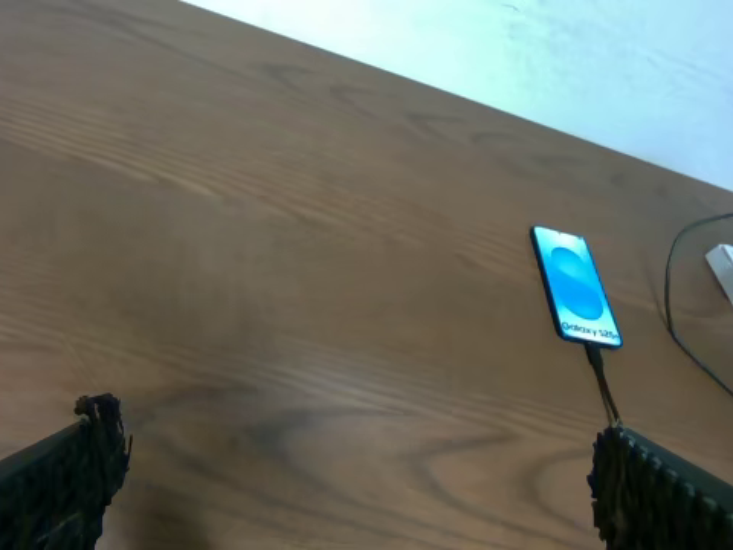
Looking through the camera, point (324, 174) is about 53.6 cm away.
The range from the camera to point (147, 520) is 28.9 cm.
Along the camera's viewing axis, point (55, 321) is 34.1 cm out.
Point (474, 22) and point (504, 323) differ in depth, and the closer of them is point (504, 323).
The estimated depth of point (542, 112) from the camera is 77.4 cm.
